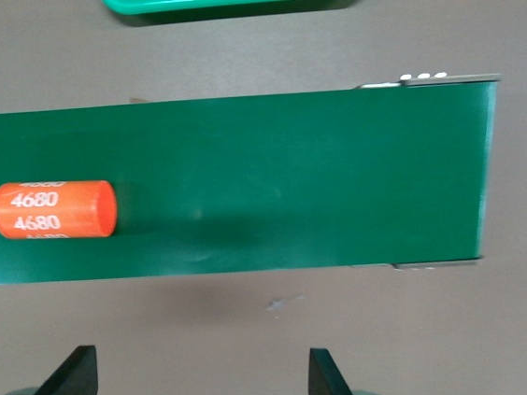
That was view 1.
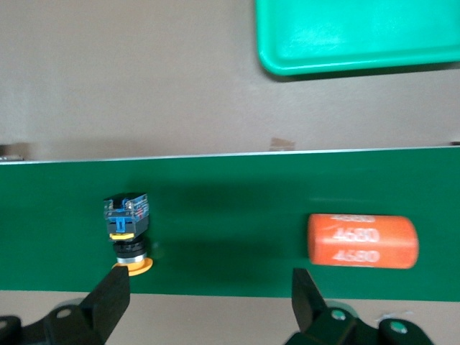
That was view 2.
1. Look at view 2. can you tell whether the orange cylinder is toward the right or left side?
Right.
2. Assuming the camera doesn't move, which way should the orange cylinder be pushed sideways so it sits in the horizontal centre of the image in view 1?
Right.
